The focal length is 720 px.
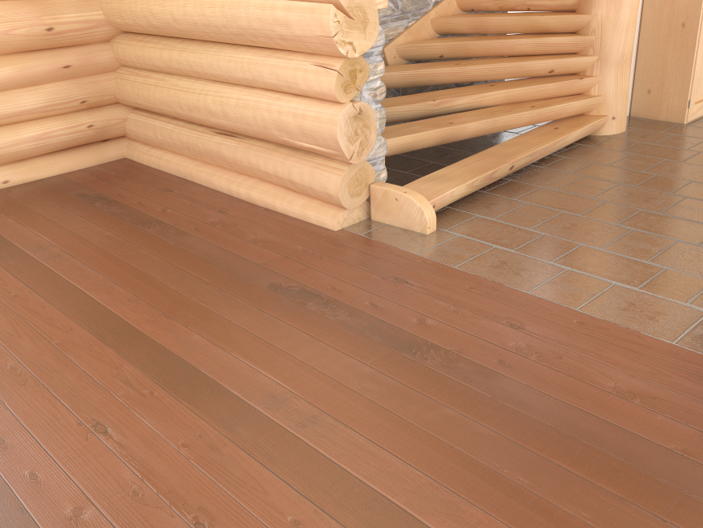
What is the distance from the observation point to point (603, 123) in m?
6.90

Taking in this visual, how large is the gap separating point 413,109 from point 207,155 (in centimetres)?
179

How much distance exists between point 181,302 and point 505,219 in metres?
2.36

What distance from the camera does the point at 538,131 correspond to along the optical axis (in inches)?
256

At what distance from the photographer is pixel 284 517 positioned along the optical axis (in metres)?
2.58

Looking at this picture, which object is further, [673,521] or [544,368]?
[544,368]

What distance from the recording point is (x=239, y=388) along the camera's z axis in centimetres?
333

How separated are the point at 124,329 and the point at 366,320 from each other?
52.0 inches

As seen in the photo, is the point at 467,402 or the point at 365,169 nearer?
the point at 467,402

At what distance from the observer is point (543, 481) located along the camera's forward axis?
8.86 ft

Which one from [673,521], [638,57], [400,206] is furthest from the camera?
[638,57]

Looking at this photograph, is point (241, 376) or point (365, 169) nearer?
point (241, 376)

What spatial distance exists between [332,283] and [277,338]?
685 mm

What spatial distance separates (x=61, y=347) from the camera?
3729 mm

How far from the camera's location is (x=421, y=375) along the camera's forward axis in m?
3.37

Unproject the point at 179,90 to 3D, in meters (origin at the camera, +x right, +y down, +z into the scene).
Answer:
(-1.46, -1.47, 6.04)

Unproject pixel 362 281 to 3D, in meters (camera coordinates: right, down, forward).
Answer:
(0.07, 0.10, 4.30)

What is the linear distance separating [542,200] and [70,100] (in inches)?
169

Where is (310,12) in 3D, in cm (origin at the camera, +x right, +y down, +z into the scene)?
(-26, -159, 452)

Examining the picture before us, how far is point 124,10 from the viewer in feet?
20.0

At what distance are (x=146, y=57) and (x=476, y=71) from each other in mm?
2969

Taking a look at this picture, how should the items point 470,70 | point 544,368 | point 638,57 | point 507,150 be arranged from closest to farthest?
point 544,368 → point 507,150 → point 470,70 → point 638,57

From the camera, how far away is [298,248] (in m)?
4.80
